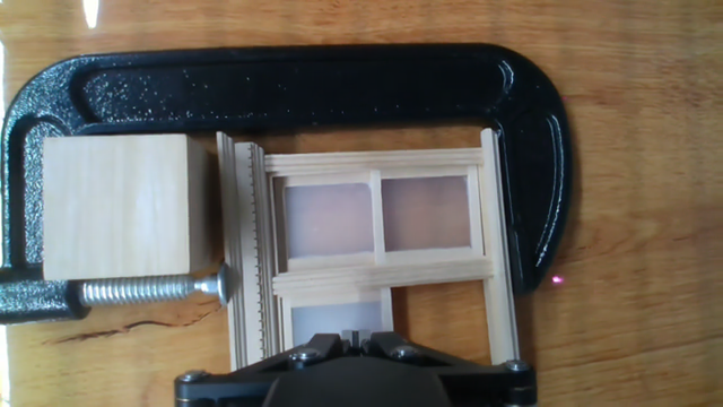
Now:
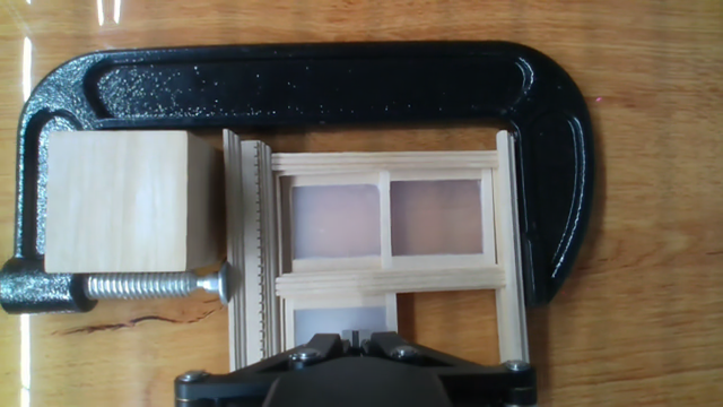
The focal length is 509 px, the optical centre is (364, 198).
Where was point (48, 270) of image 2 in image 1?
[46, 278]
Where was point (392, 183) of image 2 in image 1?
[383, 181]
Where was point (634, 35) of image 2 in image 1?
[603, 37]
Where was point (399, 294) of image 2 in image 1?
[393, 288]
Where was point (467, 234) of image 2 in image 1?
[455, 228]
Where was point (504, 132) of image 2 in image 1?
[488, 130]
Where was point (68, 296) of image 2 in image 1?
[63, 304]
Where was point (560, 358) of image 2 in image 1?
[545, 343]
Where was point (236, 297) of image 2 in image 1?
[235, 298]
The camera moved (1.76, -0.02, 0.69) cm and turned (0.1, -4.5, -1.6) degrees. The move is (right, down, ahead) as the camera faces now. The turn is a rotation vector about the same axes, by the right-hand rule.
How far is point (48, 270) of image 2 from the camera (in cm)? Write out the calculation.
Same point in image 1: (46, 278)
Lens distortion: small
With the camera's turn undone = (46, 278) rotated by (-0.1, 4.5, 1.6) degrees = (97, 267)
Shift in x = 97 - 48 = 49 px
Pixels from centre = 97 - 364 = -267 px
Depth = (focal length * move right - pixels from centre * move ahead) / shift = (509 * 1.76 - (-267) * 0.69) / 49 = (895.84 - (-184.23)) / 49 = 1080.07 / 49 = 22.0 cm
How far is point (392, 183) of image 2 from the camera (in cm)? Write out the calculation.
Same point in image 1: (383, 181)
Lens distortion: small
With the camera's turn undone = (383, 181) rotated by (-0.1, 4.5, 1.6) degrees = (424, 183)
Shift in x = 424 - 392 = 32 px
Pixels from centre = 424 - 364 = 60 px
Depth = (focal length * move right - pixels from centre * move ahead) / shift = (509 * 1.76 - 60 * 0.69) / 32 = (895.84 - 41.4) / 32 = 854.44 / 32 = 26.7 cm
